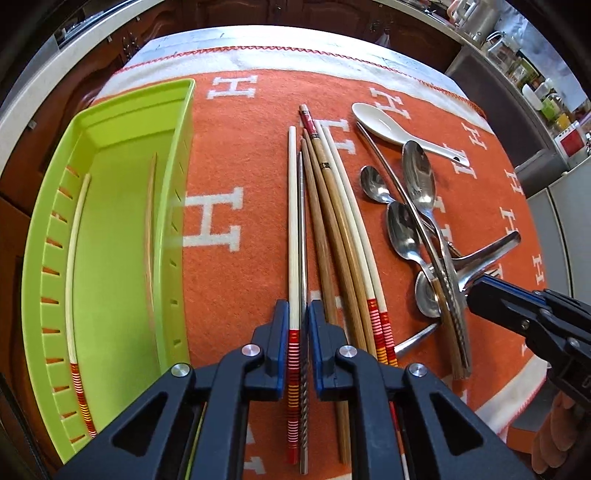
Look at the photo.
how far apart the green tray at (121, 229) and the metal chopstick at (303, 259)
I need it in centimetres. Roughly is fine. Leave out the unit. 13
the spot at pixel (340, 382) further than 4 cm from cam yes
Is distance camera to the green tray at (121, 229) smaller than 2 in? no
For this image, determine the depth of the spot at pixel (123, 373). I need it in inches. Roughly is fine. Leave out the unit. 4
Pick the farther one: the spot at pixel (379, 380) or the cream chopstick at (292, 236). cream chopstick at (292, 236)
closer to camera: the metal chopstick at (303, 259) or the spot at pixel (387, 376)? spot at pixel (387, 376)
